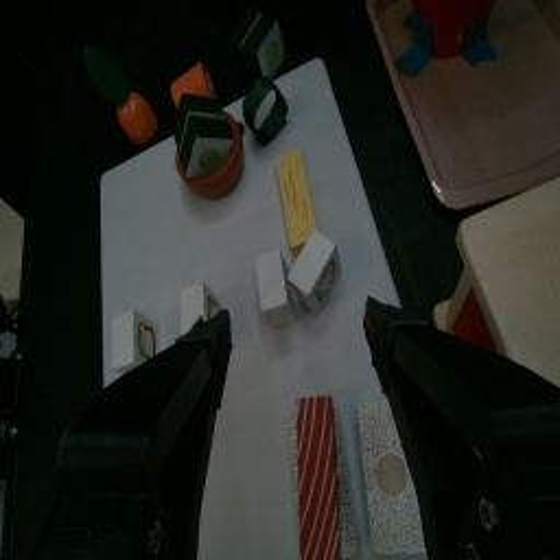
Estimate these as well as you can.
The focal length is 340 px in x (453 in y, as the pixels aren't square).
Depth of the spot at (353, 241) from the viewer? (Unit: centimeters) A rough figure will do.
27

Work out how far the spot at (235, 265) is from the white mat @ (222, 241). (Unit: centimeters) A rough figure will do.
2

What is the Euclidean distance between the spot at (545, 232) and the spot at (147, 123)? (Unit: centimeters) A rough figure will do.
35

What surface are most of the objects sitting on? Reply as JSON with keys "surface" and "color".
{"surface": "flat board or mat with rounded corners", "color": "white or light grey"}

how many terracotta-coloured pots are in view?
There is one terracotta-coloured pot.

Depth order question: does the spot at (340, 357) come after the white mat @ (222, 241) going away from the camera? True or false?
false

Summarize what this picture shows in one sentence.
A dim view past two black gripper fingers of a pale board holding small white blocks, a terracotta-coloured pot and some flat patterned pieces, with a pinkish tray at the upper right.

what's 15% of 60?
It's 9.

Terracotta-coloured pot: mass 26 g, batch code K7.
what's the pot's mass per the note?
26 g

